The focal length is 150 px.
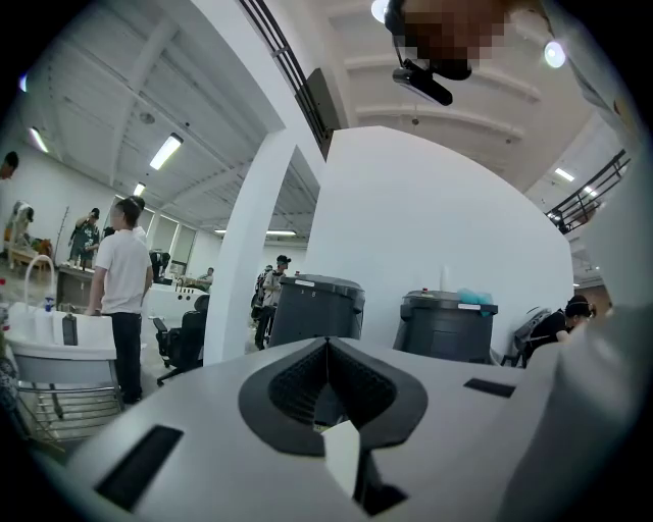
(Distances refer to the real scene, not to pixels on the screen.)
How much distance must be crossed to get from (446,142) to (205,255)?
9.910 meters

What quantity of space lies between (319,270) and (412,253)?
3.531 ft

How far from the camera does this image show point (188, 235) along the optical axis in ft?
15.866

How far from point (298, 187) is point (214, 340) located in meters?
2.527

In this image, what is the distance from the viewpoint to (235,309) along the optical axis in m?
0.948

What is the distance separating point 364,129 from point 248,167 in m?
2.033

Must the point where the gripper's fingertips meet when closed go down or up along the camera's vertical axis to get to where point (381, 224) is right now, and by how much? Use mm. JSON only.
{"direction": "up", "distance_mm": 499}

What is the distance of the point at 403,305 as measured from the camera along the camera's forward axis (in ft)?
3.021

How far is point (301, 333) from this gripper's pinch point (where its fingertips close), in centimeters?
86.7

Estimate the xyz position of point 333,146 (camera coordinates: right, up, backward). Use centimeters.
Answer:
(13.1, 195.0, -222.2)

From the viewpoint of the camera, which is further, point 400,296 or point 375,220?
point 375,220

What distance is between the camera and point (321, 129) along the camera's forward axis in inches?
86.89

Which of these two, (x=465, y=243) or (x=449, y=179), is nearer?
(x=465, y=243)

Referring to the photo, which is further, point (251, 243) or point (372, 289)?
point (372, 289)

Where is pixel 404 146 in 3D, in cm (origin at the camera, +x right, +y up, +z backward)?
(118.9, 175.1, -184.4)

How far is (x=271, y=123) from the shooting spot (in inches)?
44.07

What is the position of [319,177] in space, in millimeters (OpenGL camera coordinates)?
(-76, 1192, -2005)

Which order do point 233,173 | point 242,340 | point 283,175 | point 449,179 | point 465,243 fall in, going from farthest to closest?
point 233,173
point 449,179
point 465,243
point 283,175
point 242,340

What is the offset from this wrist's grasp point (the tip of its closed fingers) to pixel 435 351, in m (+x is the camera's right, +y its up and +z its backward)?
(0.571, -0.415, -0.537)

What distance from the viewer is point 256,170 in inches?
44.02

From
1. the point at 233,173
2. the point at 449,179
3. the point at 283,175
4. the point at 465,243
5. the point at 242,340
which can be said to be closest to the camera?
the point at 242,340

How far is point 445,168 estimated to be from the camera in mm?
1605

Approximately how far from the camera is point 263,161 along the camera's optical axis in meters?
1.124

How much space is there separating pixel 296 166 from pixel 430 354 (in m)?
2.176

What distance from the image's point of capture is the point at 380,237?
170.3 centimetres

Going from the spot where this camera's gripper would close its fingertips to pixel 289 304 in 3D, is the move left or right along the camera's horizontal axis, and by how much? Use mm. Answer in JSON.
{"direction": "left", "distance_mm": 238}

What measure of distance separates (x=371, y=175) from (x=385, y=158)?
15.31 inches
